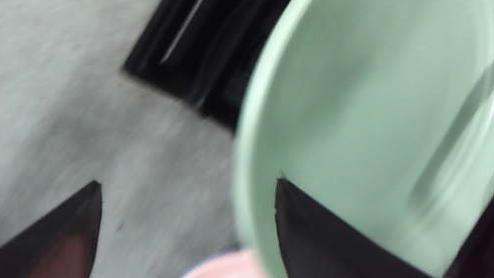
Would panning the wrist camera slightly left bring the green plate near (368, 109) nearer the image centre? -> No
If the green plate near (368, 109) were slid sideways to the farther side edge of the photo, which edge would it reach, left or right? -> Left
